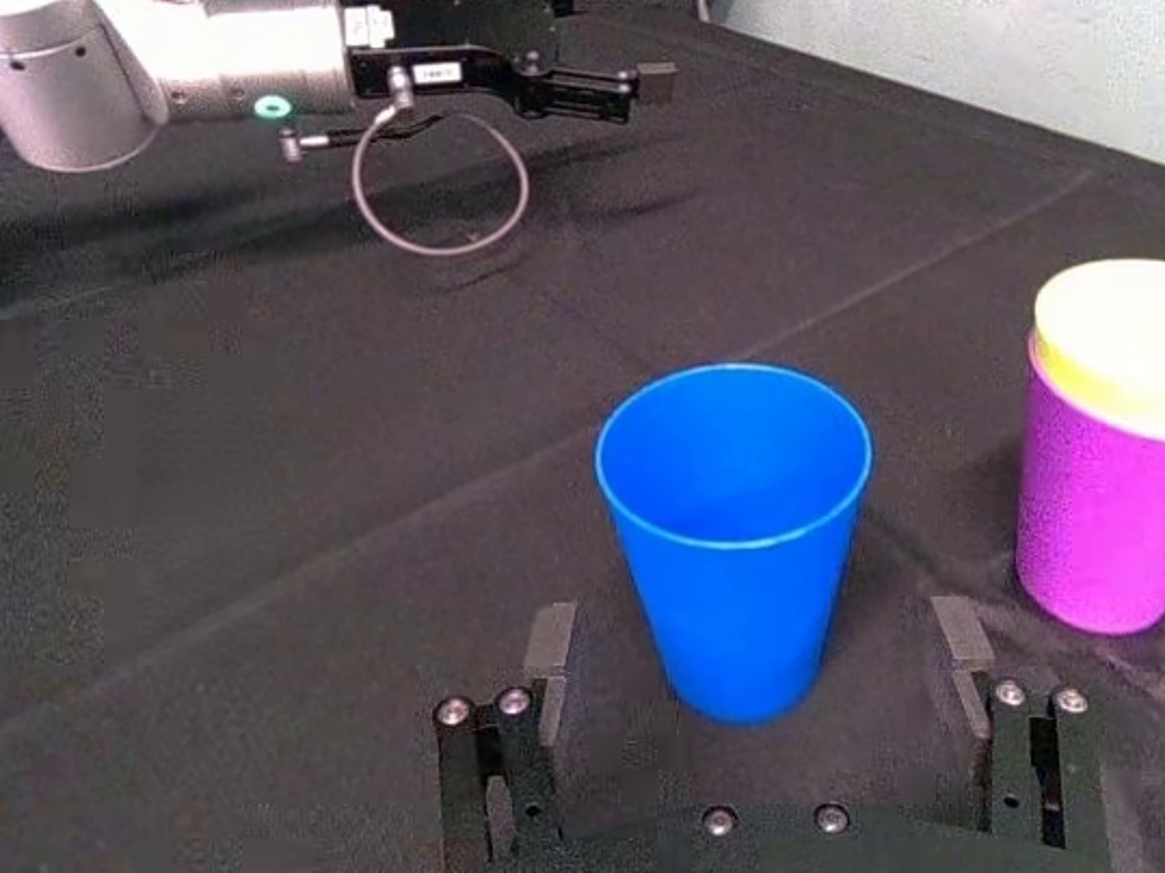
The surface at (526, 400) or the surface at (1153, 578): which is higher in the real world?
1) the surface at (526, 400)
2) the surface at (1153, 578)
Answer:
2) the surface at (1153, 578)
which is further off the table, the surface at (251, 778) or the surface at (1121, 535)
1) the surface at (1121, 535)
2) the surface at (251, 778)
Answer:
1) the surface at (1121, 535)
